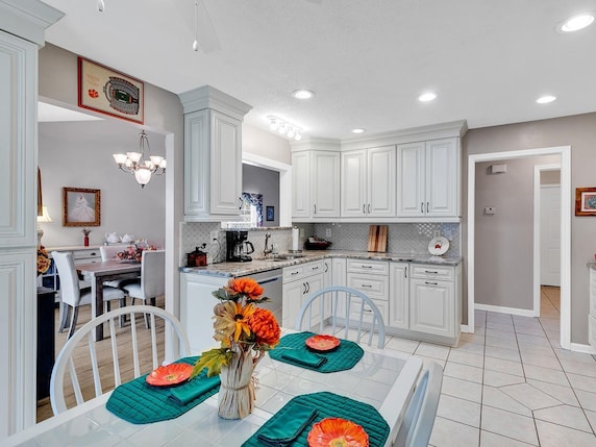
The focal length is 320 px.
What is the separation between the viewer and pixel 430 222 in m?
3.81

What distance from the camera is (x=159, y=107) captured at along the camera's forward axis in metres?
2.76

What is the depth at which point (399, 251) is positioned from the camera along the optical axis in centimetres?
421

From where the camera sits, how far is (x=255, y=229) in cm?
381

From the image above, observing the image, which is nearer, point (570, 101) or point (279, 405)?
point (279, 405)

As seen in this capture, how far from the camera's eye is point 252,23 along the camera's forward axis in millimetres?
1806

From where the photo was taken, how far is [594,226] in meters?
3.10

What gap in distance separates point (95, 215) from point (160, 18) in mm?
5411

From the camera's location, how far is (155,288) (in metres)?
3.85

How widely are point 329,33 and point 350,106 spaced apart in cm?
123

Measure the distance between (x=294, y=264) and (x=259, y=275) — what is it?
590mm

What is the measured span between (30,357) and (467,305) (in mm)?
4014

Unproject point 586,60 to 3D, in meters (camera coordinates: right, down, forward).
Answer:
(2.00, -1.13, 2.11)

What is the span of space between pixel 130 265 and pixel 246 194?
2.85m

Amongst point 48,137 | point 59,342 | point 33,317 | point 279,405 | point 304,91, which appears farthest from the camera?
point 48,137

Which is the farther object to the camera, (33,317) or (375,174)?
(375,174)

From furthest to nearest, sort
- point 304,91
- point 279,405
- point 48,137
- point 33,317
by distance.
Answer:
point 48,137 > point 304,91 > point 33,317 > point 279,405

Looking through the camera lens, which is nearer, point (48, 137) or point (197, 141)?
point (197, 141)

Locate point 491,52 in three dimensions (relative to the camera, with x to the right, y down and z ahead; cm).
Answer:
(127, -113, 203)

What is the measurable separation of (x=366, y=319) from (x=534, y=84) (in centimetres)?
288

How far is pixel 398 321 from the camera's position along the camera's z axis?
3627 millimetres

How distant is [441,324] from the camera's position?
3352 mm

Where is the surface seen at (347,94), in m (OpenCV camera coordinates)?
(0.44, -1.14, 2.78)
